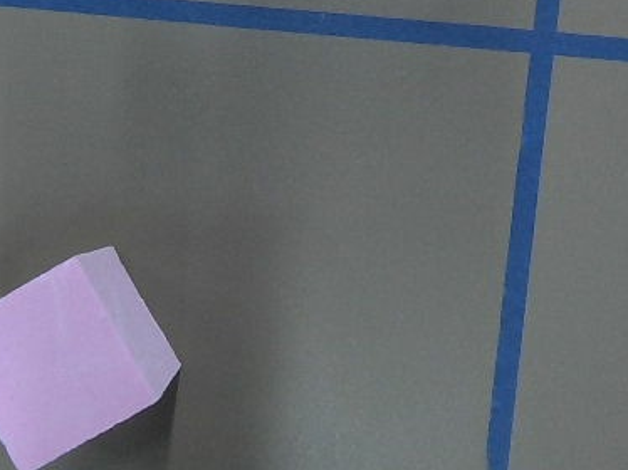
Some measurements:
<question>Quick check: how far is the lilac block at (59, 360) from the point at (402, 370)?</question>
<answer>~5.9 inches.</answer>
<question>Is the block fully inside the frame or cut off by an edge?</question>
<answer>It is partly cut off by the left edge of the photo.</answer>
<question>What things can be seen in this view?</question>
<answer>A light purple block and blue lines</answer>
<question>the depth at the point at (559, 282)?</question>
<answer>~13.8 inches.</answer>
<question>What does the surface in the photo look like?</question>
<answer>It is a plain, flat grey surface.</answer>
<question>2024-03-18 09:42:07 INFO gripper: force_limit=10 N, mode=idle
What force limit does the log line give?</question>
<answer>10 N</answer>
